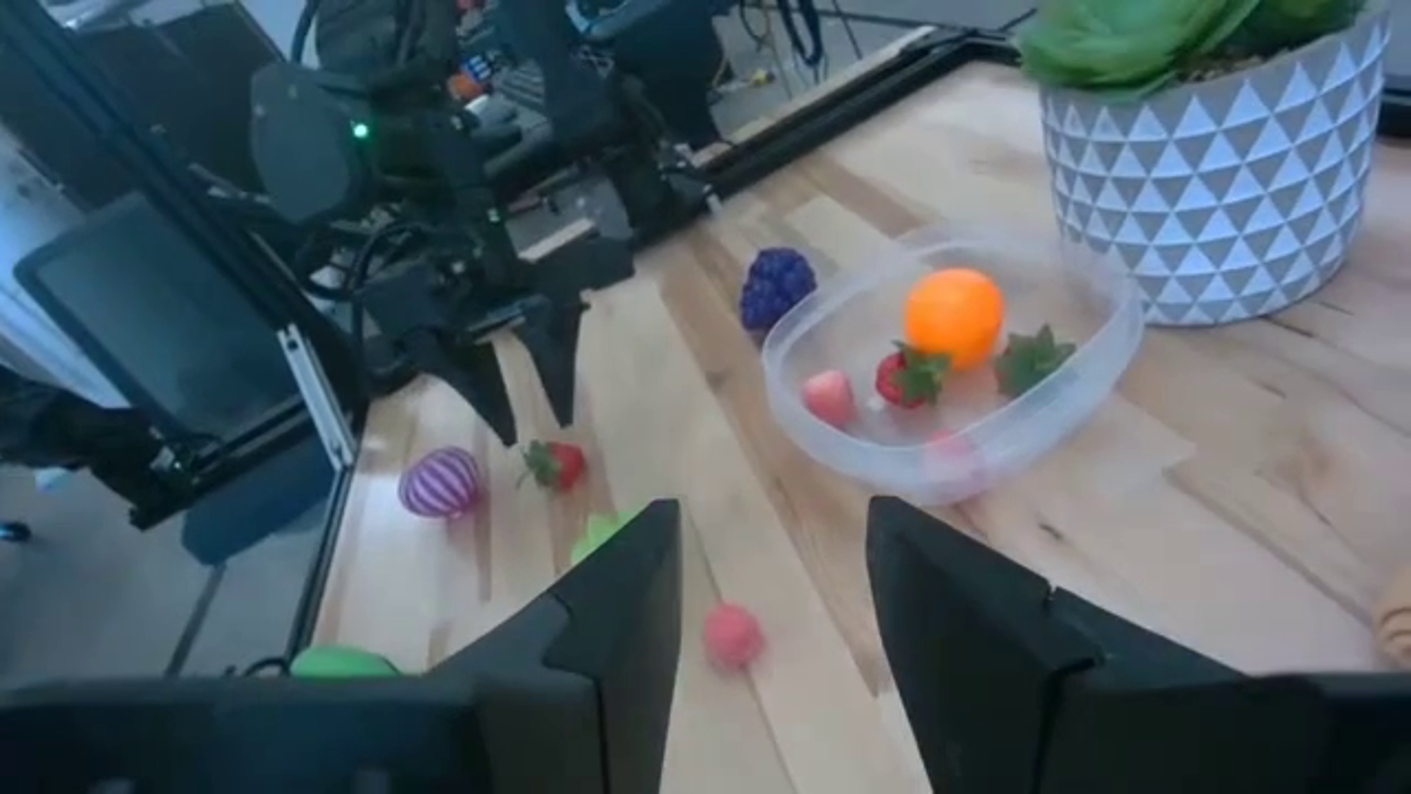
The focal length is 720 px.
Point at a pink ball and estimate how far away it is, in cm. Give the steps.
Position in the image: (733, 636)
Opposite edges: (734, 605), (734, 669)
Apparent span = 669 - 605 = 64 px
Real span: about 2.8 cm
Depth = focal length * real span / apparent span = 720 * 2.8 / 64 = 31.5 cm
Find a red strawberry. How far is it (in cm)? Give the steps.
Position in the image: (556, 462)
Opposite edges: (528, 466), (585, 466)
Apparent span = 585 - 528 = 57 px
Real span: about 3.8 cm
Depth = focal length * real span / apparent span = 720 * 3.8 / 57 = 48.0 cm
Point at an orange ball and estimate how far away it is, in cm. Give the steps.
Position in the image: (953, 316)
Opposite edges: (905, 319), (1002, 319)
Apparent span = 1002 - 905 = 97 px
Real span: about 5.0 cm
Depth = focal length * real span / apparent span = 720 * 5.0 / 97 = 37.1 cm
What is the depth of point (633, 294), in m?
0.668
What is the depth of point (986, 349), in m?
0.386
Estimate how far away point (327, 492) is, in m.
0.664
